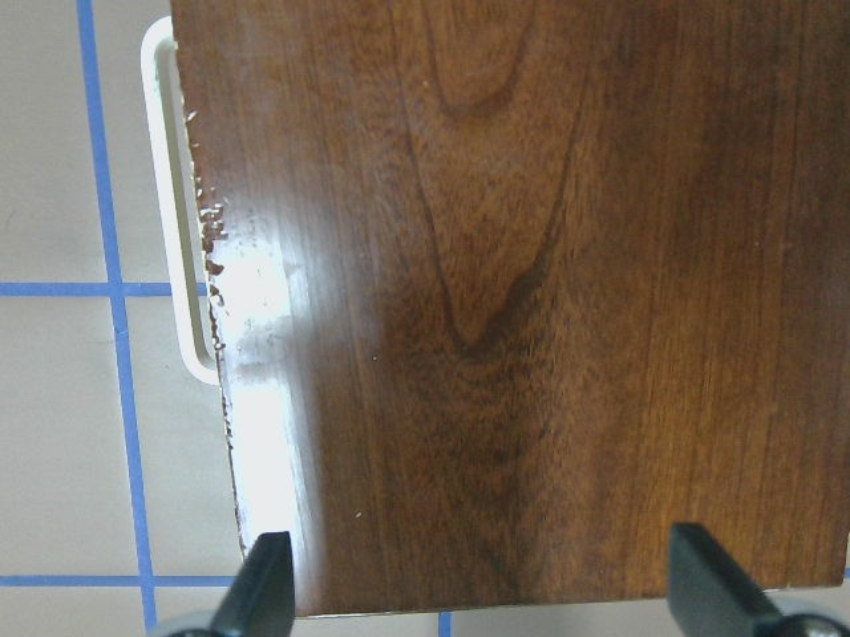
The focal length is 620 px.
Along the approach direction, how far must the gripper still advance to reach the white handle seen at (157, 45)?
125 millimeters ahead.
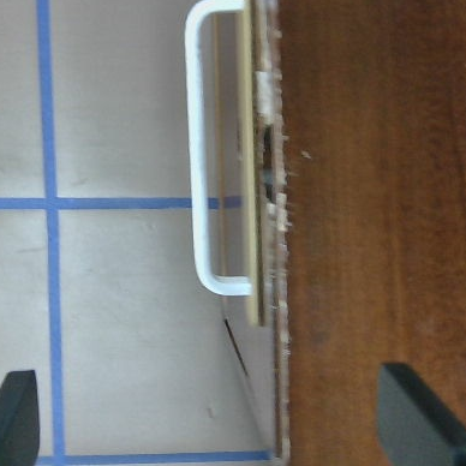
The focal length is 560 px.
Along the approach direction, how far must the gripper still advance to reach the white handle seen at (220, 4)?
151 millimeters ahead.
